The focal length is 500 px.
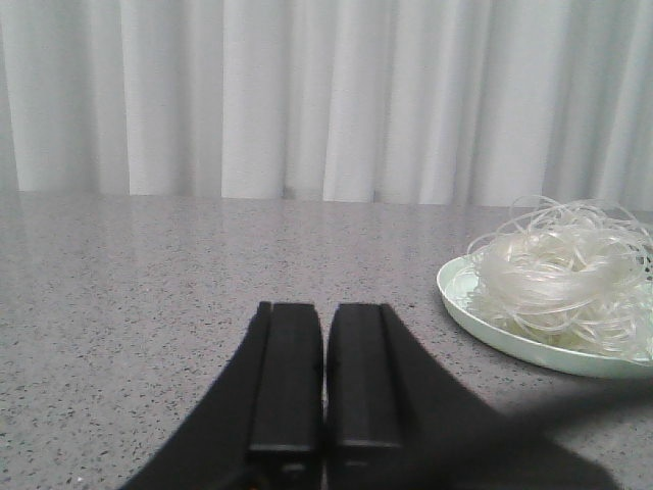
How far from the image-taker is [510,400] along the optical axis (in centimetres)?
28.3

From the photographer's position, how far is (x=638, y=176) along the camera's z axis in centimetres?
76.0

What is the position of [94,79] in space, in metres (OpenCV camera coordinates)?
(-0.314, -0.193, 0.680)

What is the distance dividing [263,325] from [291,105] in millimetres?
645

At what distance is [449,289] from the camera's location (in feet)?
1.334

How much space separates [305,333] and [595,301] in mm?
259

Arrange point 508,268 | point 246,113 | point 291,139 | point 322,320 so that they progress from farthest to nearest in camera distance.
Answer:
point 291,139 → point 246,113 → point 322,320 → point 508,268

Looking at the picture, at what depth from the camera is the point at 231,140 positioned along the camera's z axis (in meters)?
0.683

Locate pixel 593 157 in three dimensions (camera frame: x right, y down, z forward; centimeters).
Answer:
(39.3, -9.5, 74.5)

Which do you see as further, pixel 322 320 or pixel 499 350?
pixel 322 320

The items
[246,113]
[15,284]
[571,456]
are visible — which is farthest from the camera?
[246,113]

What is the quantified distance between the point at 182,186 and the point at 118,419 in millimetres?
505

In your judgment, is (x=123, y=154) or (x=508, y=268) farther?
(x=123, y=154)

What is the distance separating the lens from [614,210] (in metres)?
0.732

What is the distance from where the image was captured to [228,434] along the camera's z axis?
71 millimetres

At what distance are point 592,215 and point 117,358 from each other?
34.0 centimetres

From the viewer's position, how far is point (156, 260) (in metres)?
0.478

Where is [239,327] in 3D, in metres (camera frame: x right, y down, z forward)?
(-0.063, 0.074, 0.356)

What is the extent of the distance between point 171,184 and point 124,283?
1.041 ft

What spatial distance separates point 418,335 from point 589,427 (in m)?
0.118

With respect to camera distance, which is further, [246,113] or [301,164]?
[301,164]

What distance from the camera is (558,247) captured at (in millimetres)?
336

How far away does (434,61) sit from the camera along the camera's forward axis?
678mm
